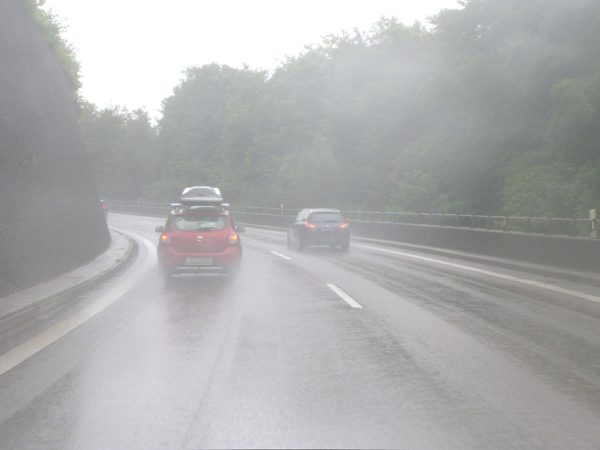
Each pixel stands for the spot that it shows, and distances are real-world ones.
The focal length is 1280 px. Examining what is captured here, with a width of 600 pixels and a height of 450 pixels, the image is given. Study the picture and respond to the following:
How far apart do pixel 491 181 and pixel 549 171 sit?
2196 centimetres

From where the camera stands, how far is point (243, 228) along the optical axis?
25.1 metres

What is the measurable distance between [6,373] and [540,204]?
1419 inches

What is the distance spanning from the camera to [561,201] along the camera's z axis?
154 feet

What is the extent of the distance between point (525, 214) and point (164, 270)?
31.2 meters

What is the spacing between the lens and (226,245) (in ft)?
82.0

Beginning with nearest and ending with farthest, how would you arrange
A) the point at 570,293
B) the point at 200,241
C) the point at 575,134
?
the point at 570,293 < the point at 200,241 < the point at 575,134

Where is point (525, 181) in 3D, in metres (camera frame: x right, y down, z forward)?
(9.48, -1.82, 54.05)

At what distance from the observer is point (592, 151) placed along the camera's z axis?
170 ft

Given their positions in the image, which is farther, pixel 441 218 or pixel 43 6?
pixel 441 218

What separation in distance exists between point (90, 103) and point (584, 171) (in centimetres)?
2438

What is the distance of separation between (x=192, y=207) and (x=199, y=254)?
1.14 meters

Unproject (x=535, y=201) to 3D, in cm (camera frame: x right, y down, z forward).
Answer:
(883, -87, 4829)

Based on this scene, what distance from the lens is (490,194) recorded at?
2776 inches

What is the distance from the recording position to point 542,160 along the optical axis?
53.8 meters

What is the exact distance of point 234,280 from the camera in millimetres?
24844

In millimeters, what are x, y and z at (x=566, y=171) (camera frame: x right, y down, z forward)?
(9653, -1915, 46586)

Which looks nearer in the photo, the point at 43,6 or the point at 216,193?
the point at 216,193

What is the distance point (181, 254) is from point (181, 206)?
1.30 metres

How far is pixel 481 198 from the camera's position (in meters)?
69.7

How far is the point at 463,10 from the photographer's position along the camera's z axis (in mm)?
76325

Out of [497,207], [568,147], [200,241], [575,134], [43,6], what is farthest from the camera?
[497,207]

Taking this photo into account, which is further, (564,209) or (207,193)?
(564,209)
